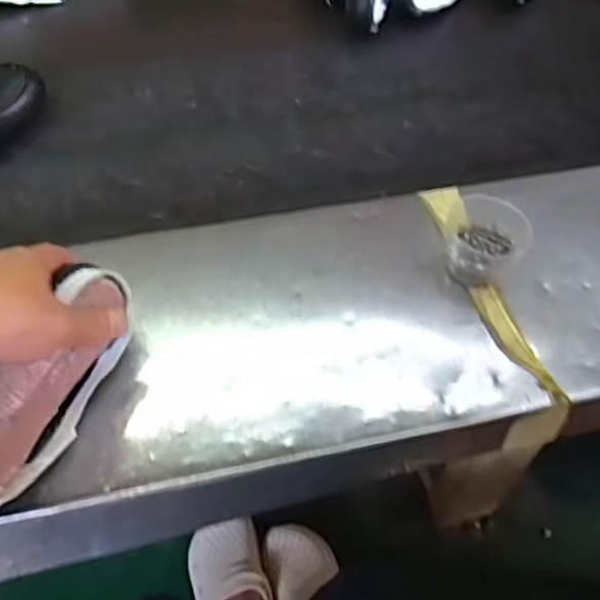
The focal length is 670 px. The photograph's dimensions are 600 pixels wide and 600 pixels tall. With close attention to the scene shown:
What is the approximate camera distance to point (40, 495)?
430 mm

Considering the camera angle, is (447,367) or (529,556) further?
(529,556)

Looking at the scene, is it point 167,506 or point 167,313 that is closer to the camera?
point 167,506

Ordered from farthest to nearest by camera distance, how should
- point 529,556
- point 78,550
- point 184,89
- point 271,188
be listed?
point 529,556 → point 184,89 → point 271,188 → point 78,550

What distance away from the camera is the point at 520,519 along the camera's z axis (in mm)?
1154

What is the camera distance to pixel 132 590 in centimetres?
102.3

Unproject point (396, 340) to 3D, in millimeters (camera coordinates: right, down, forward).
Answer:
(72, 31, 507)

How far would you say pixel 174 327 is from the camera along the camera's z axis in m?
0.509

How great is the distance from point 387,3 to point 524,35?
0.172m

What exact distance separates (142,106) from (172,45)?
0.398 ft

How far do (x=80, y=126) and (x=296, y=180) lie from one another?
0.793 feet

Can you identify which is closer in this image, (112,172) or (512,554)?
(112,172)

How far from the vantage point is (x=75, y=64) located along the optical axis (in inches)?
30.18

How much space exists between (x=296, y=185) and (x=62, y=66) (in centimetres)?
33.6

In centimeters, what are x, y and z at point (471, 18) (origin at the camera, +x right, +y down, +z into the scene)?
(21.7, -35.8, 84.7)

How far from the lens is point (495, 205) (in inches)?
21.63

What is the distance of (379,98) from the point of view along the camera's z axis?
2.441ft

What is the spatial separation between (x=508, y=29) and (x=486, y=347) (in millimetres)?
508

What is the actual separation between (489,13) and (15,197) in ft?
2.047

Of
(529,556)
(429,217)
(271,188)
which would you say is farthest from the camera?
(529,556)

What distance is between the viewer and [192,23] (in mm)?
827

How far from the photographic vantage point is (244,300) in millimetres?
523

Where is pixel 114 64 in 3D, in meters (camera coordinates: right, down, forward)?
(-0.217, -0.276, 0.769)
